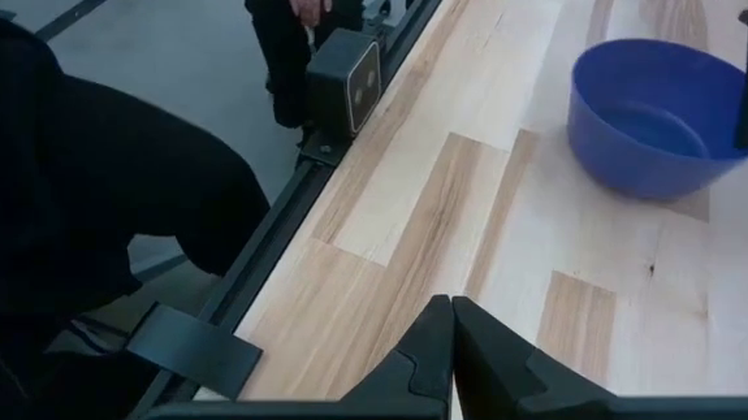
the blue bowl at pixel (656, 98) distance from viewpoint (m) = 0.298
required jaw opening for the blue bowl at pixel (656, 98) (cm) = 11.5
